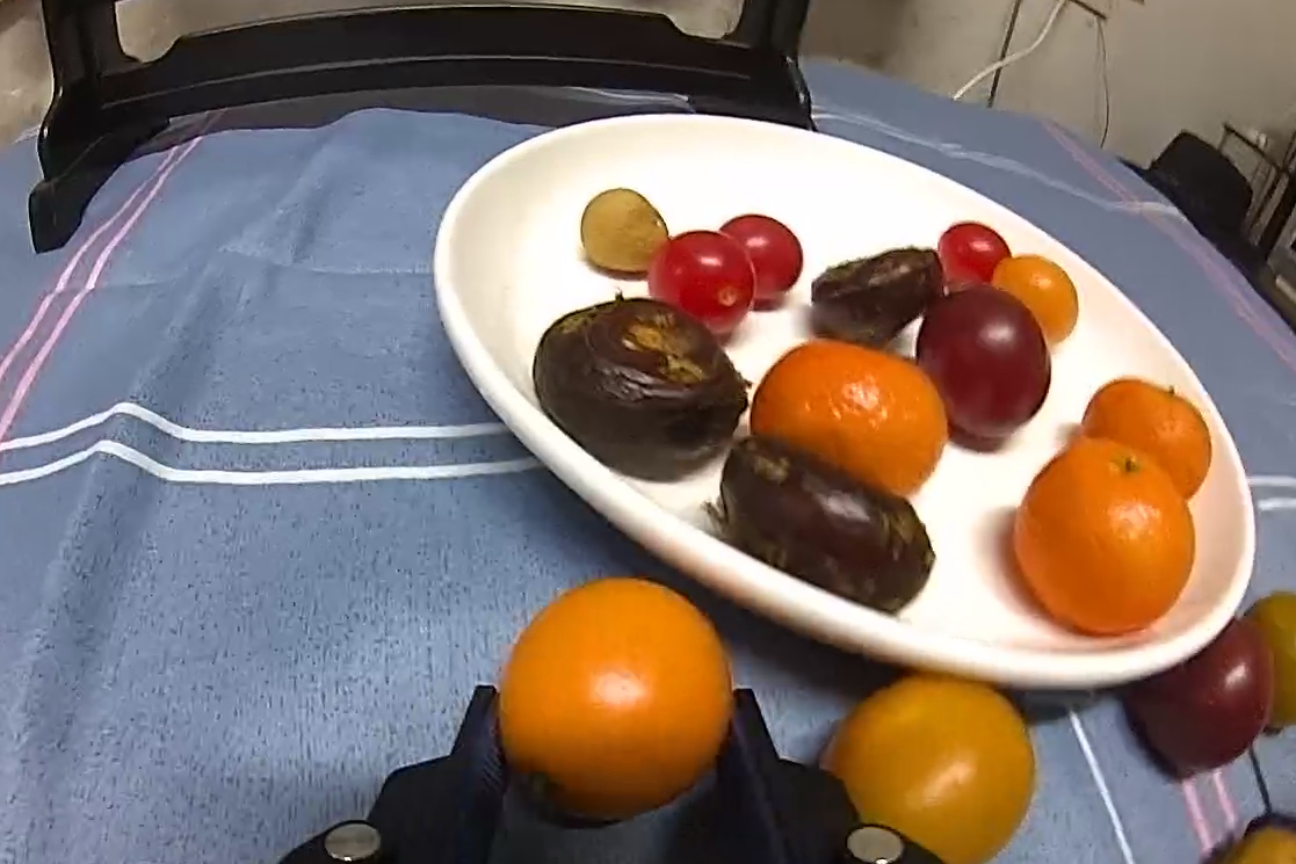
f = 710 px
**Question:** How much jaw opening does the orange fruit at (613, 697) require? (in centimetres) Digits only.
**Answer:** 3.5

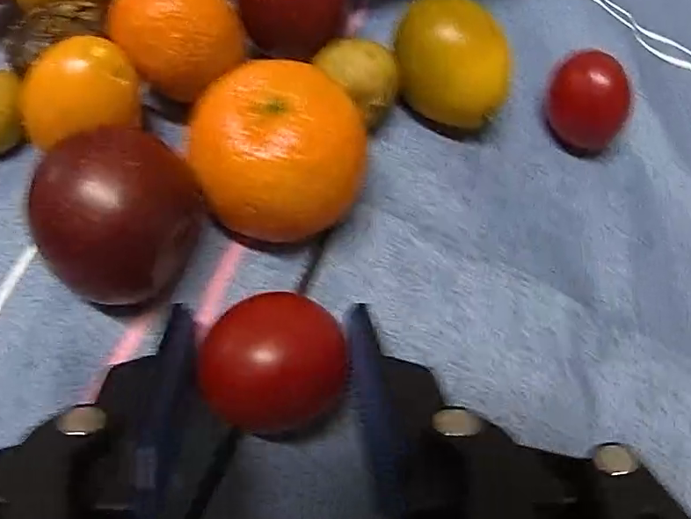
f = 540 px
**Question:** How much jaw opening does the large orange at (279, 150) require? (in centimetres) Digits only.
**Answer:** 4.3

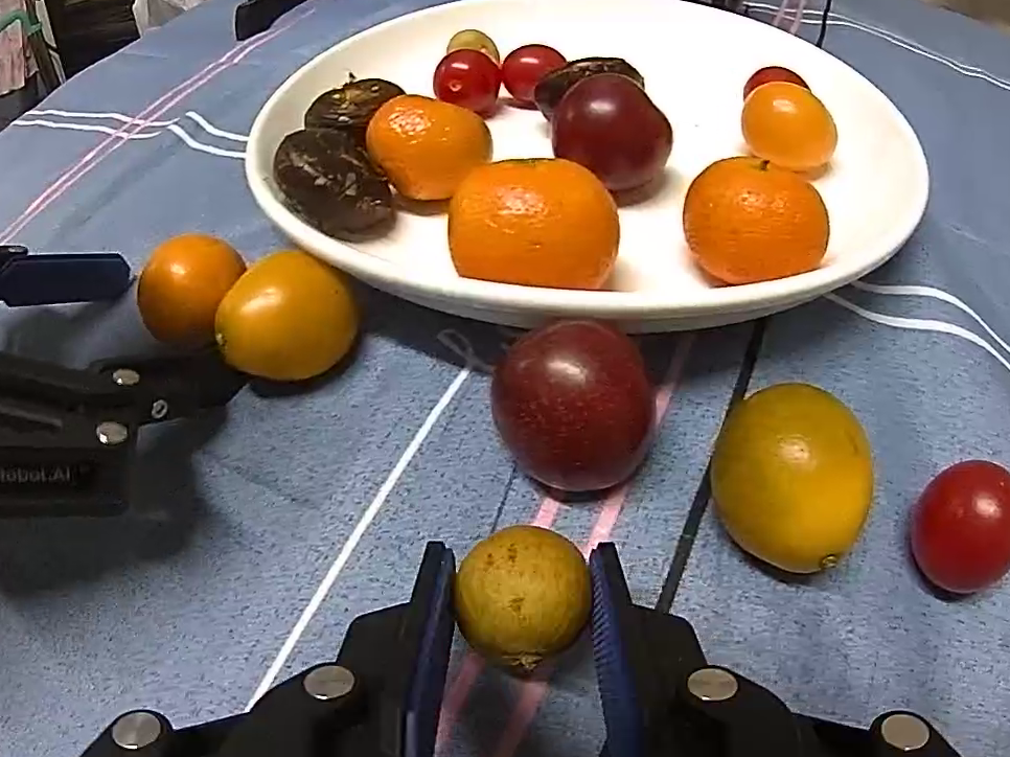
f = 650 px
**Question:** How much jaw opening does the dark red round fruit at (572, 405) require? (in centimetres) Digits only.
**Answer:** 3.5

